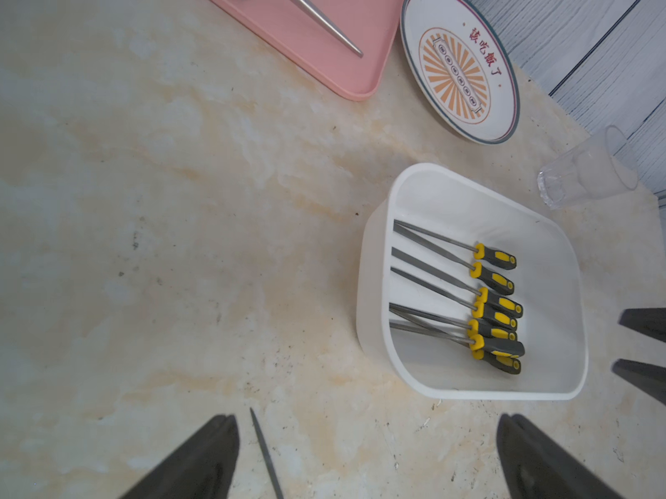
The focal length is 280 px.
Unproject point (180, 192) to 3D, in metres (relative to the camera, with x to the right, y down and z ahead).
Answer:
(-0.103, -0.036, 0.201)

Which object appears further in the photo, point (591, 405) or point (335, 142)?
point (591, 405)

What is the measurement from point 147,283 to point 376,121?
0.781 feet

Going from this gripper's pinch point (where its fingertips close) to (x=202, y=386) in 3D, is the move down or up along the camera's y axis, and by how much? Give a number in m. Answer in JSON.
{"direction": "down", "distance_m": 0.029}

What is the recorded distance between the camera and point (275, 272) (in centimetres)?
21.5

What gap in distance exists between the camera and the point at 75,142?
0.185 metres

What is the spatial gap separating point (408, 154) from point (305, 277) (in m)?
0.171

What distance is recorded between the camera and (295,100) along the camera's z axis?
25.2 centimetres

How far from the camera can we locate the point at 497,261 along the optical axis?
300mm

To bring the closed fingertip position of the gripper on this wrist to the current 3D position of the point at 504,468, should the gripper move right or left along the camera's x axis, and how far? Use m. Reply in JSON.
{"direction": "right", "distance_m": 0.044}

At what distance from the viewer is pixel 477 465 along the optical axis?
0.834 feet

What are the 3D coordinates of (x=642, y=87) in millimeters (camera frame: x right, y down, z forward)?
(530, -261, 443)

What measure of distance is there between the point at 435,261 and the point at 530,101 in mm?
347

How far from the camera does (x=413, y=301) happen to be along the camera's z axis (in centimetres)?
25.9

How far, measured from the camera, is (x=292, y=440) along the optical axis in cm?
19.6

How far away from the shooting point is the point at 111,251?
0.590ft

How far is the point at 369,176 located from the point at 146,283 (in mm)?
195

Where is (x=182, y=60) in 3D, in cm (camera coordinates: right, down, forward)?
(-11.0, -13.0, 22.0)

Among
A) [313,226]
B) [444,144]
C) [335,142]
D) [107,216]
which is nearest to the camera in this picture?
[107,216]

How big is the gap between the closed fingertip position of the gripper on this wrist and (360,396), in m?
0.142

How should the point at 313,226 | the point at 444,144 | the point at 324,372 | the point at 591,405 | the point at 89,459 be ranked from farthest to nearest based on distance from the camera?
the point at 591,405 > the point at 444,144 > the point at 313,226 > the point at 324,372 > the point at 89,459

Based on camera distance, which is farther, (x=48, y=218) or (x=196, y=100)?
(x=196, y=100)

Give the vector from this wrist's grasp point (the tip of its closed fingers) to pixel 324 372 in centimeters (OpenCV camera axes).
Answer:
(-1.4, 3.6, 12.1)

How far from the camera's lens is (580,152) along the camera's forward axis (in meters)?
0.336

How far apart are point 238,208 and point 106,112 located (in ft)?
0.311

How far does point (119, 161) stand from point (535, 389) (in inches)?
14.12

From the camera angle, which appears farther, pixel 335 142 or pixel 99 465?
pixel 335 142
